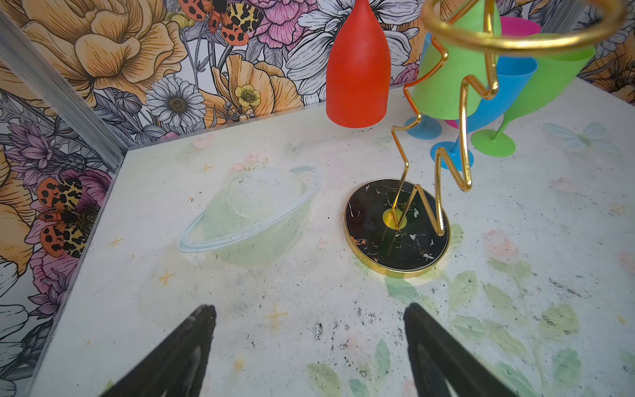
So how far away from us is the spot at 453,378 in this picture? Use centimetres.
About 6.9cm from the camera.
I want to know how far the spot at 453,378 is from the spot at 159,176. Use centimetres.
I get 55.9cm.
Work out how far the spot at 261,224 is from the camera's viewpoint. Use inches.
It's 15.2in away.
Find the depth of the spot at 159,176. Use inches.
It's roughly 19.0in from the lens.
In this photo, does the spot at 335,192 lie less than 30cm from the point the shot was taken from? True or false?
false
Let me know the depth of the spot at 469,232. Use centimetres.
I'd estimate 34.0cm.
